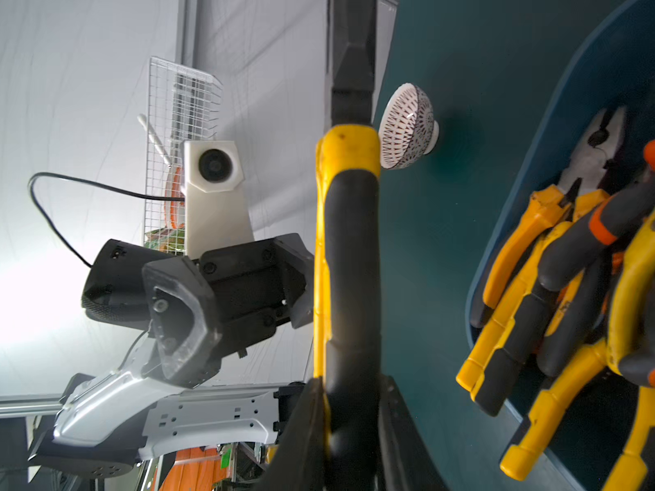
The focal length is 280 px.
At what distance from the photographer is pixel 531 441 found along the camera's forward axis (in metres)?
0.154

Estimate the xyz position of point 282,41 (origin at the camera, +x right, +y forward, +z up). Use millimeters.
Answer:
(-91, 567, 394)

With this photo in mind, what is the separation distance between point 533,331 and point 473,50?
0.344 metres

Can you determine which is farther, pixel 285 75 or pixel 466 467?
pixel 285 75

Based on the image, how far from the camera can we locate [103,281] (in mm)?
208

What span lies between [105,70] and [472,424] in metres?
0.743

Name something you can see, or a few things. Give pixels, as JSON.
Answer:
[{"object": "small white bowl", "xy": [407, 127]}]

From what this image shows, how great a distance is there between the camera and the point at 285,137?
63.4 cm

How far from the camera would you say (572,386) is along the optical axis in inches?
5.98

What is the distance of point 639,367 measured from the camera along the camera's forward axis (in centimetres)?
11.7

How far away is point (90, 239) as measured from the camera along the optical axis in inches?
23.43

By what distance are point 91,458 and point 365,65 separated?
0.503m

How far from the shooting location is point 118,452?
1.236 feet

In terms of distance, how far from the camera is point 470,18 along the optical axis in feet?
1.158

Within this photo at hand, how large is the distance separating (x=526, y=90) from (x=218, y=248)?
0.320 m

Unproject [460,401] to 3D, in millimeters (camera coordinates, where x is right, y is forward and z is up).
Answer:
(145, 293, -157)

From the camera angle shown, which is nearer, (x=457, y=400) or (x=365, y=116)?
(x=365, y=116)

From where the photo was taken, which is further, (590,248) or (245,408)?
(245,408)
